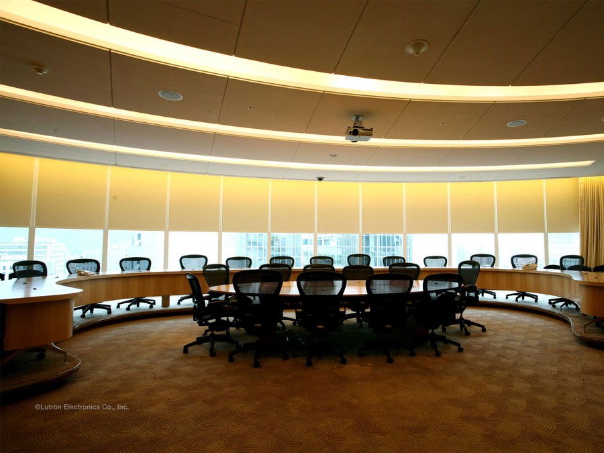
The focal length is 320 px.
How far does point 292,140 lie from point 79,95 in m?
3.43

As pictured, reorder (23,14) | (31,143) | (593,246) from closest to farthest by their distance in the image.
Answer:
(23,14) → (31,143) → (593,246)

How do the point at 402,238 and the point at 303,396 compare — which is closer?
the point at 303,396

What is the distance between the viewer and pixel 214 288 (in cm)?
477

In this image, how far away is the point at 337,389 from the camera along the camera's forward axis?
329 centimetres

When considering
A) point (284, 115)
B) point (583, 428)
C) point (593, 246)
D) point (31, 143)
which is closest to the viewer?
point (583, 428)

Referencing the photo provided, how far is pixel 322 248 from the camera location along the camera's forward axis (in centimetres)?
1033

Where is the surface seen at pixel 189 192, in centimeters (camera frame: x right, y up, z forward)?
(-327, 97, 926)

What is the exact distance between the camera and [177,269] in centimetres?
780

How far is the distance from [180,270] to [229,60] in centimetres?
474

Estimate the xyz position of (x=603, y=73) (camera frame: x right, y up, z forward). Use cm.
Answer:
(375, 190, 396)

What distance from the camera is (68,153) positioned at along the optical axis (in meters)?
6.63

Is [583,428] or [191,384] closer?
[583,428]

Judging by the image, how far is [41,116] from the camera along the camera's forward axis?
4.91m

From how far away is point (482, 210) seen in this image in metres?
10.3

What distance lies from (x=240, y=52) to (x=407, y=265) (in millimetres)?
4619

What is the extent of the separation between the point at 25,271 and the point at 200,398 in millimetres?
4703

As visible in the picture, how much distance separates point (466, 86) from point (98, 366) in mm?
6154

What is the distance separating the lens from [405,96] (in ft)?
15.3

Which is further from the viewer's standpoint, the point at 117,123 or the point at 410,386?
the point at 117,123

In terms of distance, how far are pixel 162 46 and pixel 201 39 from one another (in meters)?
0.89

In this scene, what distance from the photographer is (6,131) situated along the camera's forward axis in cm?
561

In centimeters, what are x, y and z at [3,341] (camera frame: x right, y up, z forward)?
(-288, -112, 308)
